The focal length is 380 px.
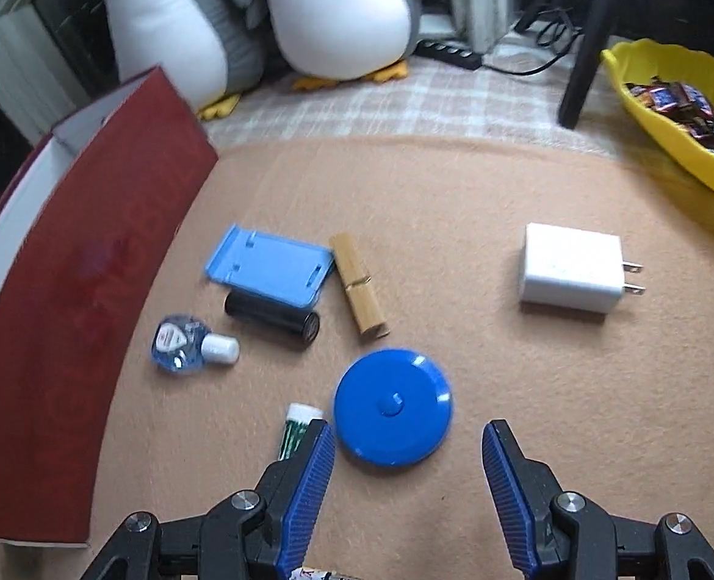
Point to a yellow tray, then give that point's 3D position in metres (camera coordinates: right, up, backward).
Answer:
[680, 73], at (0.267, 0.205, -0.194)

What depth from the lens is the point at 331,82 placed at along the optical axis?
0.306 metres

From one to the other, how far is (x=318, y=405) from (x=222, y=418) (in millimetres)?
54

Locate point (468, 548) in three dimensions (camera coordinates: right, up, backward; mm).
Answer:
(42, -104, -121)

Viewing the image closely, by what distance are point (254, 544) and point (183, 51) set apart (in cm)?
37.6

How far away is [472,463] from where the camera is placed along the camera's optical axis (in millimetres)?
138

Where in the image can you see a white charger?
[573,271]

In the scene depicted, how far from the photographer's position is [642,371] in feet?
0.440

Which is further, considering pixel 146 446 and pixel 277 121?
pixel 277 121

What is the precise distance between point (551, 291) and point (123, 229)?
248 mm

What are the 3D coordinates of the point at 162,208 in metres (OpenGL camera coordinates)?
(-0.141, 0.061, -0.241)

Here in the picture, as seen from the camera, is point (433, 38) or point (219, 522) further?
point (433, 38)

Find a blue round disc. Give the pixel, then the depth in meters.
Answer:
(393, 390), 0.148 meters

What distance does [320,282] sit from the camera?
196mm

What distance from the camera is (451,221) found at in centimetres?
20.0

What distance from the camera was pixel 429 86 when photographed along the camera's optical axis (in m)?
0.278

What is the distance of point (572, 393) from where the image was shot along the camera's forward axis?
0.460 feet

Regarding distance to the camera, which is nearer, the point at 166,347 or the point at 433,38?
the point at 166,347

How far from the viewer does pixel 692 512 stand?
9.4 centimetres

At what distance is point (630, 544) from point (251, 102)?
41.1 centimetres
